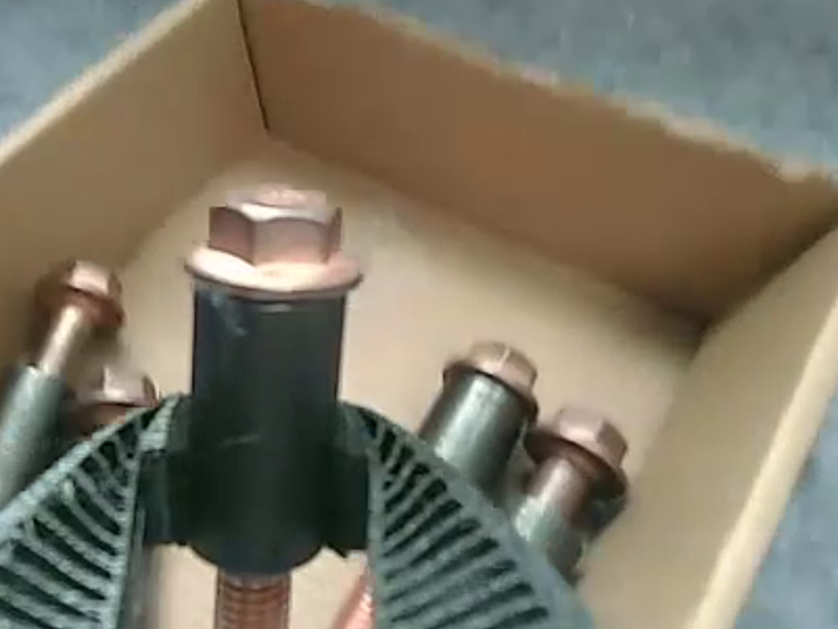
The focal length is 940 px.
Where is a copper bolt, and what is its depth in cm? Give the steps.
Pixel: (80, 291)
Endpoints: (76, 359), (81, 263)
Apparent span = sqrt((81 - 76)**2 + (359 - 263)**2) = 96 px
Physical span ~ 2.1 cm
Depth = focal length * physical span / apparent span = 940 * 2.1 / 96 = 20.6 cm
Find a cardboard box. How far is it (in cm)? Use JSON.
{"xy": [684, 276], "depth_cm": 21.0}
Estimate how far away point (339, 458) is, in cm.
11.1
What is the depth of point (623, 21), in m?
0.288
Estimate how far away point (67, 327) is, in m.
0.205
